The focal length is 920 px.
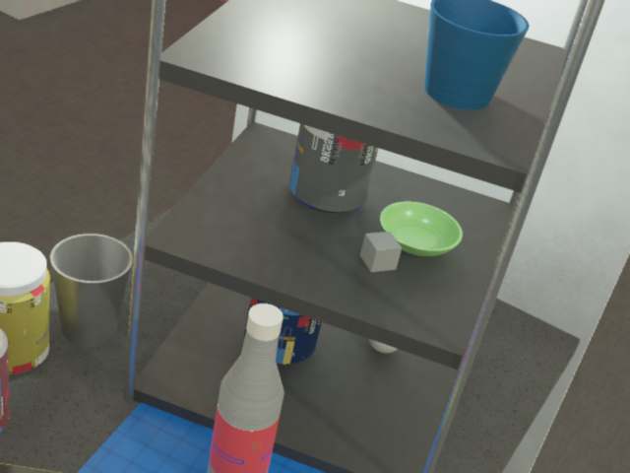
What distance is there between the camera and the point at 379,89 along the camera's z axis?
811 millimetres

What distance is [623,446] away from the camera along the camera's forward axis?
206.7 cm

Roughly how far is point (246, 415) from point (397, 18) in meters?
0.430

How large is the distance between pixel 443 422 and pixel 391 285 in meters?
0.141

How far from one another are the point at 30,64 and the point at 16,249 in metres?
2.223

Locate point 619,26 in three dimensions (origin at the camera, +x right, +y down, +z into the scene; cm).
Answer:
(34.3, -23.7, 104.2)

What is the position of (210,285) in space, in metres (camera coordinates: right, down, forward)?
(-0.133, 0.062, 1.175)

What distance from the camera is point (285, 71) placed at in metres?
0.808

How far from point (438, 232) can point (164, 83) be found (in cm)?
226.3

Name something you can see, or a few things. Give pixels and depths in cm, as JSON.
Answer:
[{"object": "bowl", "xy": [421, 228], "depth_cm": 99.5}]

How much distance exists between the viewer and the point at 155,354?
105.7 cm

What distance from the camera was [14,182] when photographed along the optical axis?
249.1cm

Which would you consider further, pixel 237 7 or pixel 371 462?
pixel 371 462

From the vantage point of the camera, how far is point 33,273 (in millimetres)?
967

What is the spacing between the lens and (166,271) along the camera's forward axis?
121.0 cm

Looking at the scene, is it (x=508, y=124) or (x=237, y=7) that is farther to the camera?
(x=237, y=7)

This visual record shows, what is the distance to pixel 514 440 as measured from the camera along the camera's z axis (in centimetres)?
106.7

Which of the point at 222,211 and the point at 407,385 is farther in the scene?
the point at 407,385
